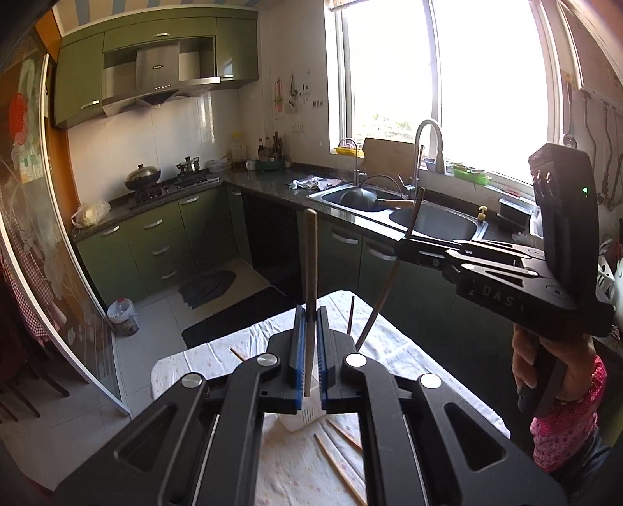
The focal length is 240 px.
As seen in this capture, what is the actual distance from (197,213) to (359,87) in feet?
4.832

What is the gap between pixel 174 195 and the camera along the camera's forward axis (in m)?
1.483

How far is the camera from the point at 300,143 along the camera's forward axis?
1.734m

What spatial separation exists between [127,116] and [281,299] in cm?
203.2

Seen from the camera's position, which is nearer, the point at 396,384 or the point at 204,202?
the point at 396,384

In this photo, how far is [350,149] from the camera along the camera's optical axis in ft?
4.692

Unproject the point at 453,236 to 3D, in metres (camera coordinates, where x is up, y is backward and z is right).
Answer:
(0.088, -0.951, 0.656)

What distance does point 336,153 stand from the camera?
153.5cm

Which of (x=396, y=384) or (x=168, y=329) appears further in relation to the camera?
(x=168, y=329)

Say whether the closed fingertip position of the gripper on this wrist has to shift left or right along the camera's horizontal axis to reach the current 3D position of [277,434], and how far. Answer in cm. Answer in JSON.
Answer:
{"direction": "left", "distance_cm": 5.8}

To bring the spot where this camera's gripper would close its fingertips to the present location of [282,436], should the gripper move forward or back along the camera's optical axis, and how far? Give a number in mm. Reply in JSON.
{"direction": "forward", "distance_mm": 206}

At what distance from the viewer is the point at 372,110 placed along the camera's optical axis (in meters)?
1.297

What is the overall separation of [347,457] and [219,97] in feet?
8.503

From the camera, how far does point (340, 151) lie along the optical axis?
1484 mm

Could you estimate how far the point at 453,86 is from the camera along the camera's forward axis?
2.830 feet

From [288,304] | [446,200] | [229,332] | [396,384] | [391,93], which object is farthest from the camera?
[288,304]

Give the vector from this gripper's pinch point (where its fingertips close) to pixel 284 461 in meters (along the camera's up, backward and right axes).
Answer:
(-0.315, -0.163, -0.043)

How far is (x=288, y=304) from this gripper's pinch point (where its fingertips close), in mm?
1536

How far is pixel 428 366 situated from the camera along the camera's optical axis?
440mm

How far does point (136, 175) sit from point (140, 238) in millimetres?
468

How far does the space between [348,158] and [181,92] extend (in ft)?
4.771

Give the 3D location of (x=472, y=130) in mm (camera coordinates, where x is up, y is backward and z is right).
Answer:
(655, -916, 857)

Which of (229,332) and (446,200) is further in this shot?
(229,332)

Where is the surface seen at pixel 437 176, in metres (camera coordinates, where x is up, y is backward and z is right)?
(0.411, -1.069, 0.666)

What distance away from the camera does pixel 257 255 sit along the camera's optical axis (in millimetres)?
1750

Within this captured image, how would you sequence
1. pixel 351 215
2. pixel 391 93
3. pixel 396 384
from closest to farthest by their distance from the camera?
pixel 396 384 → pixel 351 215 → pixel 391 93

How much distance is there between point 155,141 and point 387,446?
91.68 inches
